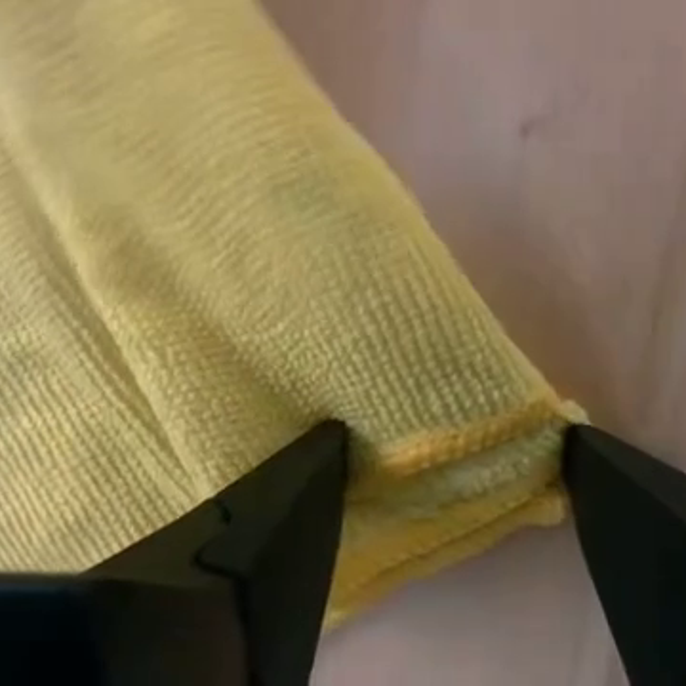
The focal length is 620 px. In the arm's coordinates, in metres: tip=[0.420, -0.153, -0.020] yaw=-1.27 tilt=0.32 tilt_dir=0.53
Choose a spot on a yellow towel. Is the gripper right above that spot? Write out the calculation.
Yellow towel: at (130, 277)
Going straight down, the gripper lands at: (470, 456)
Error right in the picture ≈ -0.059 m
Error up in the picture ≈ 0.032 m
Picture right, in the arm's axes = (cos(yaw), sin(yaw)) = (cos(-1.27), sin(-1.27)) = (0.296, -0.955)
Picture up, in the arm's axes = (-sin(yaw), cos(yaw)) = (0.955, 0.296)
Move = error right · picture right + error up · picture up = -0.059 · (0.296, -0.955) + 0.032 · (0.955, 0.296) = (0.013, 0.066) m
Goal = tip + move = (0.420, -0.153) + (0.013, 0.066) = (0.433, -0.087) m
Length of the move = √(0.013² + 0.066²) = 0.067 m
Lined up (within 0.02 m)? 0.067 ≥ 0.02, so no
